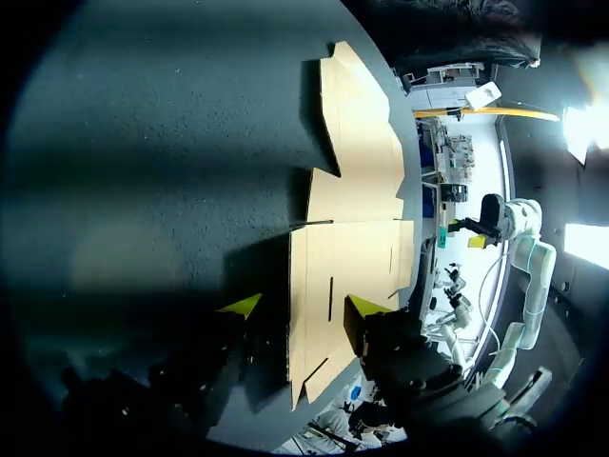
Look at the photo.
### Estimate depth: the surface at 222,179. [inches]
3.6 inches

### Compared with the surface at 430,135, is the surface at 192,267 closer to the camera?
Yes

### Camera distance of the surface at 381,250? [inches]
10.6 inches

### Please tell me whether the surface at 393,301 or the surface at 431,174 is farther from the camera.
The surface at 431,174

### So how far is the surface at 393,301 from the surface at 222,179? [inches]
14.4 inches

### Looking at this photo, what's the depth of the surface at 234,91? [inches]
3.5 inches

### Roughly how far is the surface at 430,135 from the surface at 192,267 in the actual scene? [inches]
190.5 inches

